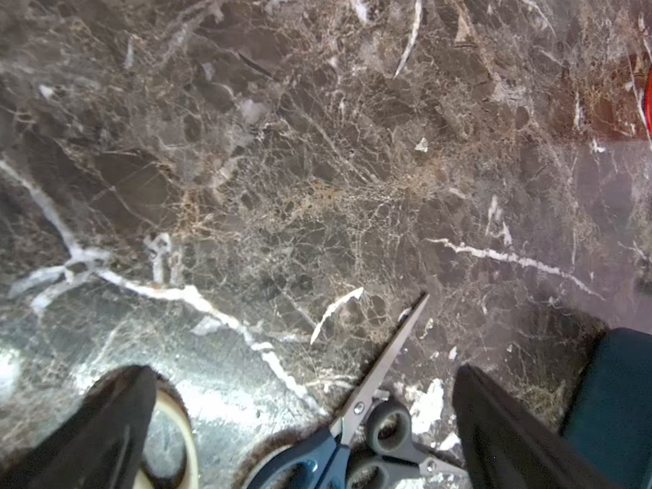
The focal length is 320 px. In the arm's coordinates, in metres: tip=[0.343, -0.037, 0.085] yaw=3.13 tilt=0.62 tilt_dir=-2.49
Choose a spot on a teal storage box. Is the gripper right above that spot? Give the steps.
Teal storage box: pixel (651, 412)
Where the gripper would land: (231, 298)
Error right in the image ≈ 0.337 m
Error up in the image ≈ -0.136 m
Image right, in the arm's axes = (cos(yaw), sin(yaw)) = (cos(3.13), sin(3.13)) = (-1.000, 0.012)
Image up, in the arm's axes = (-sin(yaw), cos(yaw)) = (-0.012, -1.000)
Move = error right · image right + error up · image up = 0.337 · (-1.000, 0.012) + (-0.136) · (-0.012, -1.000) = (-0.335, 0.140) m
New position = tip + move = (0.343, -0.037) + (-0.335, 0.140) = (0.008, 0.103) m
Distance to move = √((-0.335)² + 0.140²) = 0.363 m
Lined up (within 0.02 m)? 0.363 ≥ 0.02, so no
